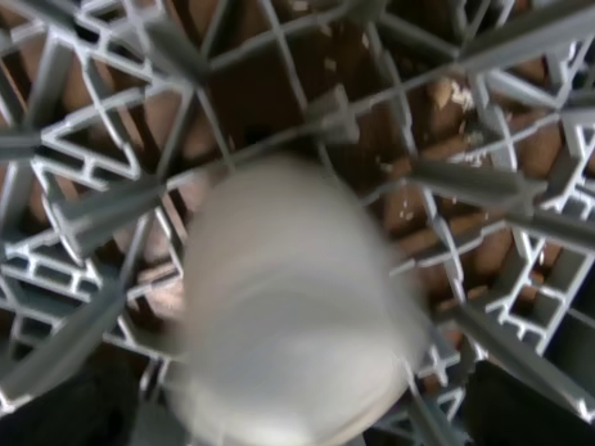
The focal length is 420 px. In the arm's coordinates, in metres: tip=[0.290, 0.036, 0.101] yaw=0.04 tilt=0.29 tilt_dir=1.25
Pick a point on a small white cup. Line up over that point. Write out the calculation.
Small white cup: pixel (292, 309)
Spot straight below the gripper: (292, 362)
Error right in the image ≈ 0.000 m
Error up in the image ≈ 0.013 m
Image right, in the arm's axes = (cos(yaw), sin(yaw)) = (cos(0.04), sin(0.04)) = (0.999, 0.040)
Image up, in the arm's axes = (-sin(yaw), cos(yaw)) = (-0.040, 0.999)
Move = error right * image right + error up * image up = 0.000 * (0.999, 0.040) + 0.013 * (-0.040, 0.999) = (-0.001, 0.013) m
Target = tip + move = (0.290, 0.036) + (-0.001, 0.013) = (0.289, 0.049) m
Distance to move = sqrt((-0.001)^2 + 0.013^2) = 0.013 m
Lined up before the move (within 0.02 m)? 0.013 < 0.02, so yes
